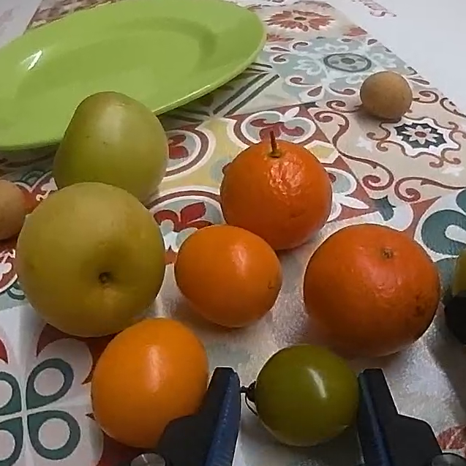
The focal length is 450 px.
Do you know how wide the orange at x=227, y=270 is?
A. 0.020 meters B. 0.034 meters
B. 0.034 meters

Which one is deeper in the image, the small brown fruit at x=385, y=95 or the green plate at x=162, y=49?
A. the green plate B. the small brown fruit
A. the green plate

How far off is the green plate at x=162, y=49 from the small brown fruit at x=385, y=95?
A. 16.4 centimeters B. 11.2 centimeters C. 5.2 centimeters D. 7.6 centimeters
A. 16.4 centimeters

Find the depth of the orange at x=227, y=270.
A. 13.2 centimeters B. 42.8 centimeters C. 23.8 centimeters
A. 13.2 centimeters

